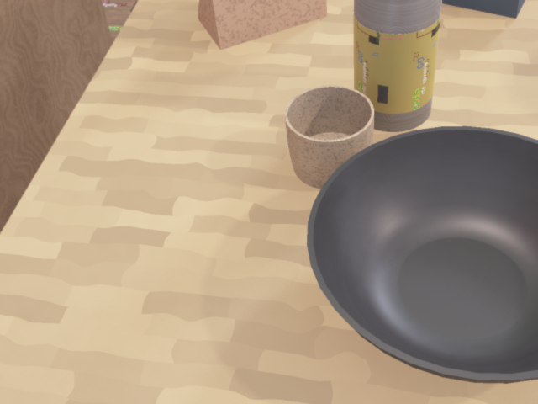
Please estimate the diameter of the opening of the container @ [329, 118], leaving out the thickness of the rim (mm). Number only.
48
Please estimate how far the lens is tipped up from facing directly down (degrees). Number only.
44
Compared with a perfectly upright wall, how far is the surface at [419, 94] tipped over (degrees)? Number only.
0
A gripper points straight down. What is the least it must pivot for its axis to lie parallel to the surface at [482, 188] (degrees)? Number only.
45
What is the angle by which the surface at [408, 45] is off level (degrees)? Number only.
90
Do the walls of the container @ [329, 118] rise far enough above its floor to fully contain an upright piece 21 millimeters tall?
Yes.
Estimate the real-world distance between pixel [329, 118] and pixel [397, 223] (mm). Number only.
90
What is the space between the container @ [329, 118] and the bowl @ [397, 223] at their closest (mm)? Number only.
15
